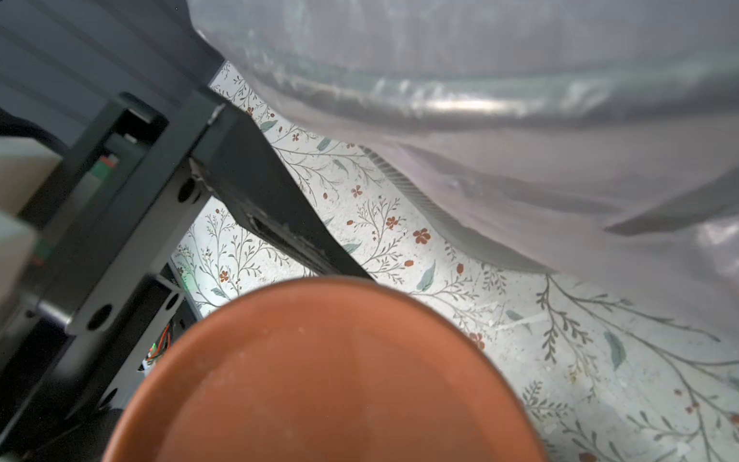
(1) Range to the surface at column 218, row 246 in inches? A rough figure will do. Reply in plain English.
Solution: Close to 18 in.
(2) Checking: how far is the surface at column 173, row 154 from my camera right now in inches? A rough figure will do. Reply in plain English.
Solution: About 3 in.
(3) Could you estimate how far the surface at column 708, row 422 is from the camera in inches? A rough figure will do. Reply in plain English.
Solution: Estimated at 10 in.
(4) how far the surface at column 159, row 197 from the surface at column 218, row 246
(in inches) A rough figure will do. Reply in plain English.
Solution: I'd say 16 in.
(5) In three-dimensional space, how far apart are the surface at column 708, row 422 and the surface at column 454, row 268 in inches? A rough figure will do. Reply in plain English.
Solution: My estimate is 7 in.
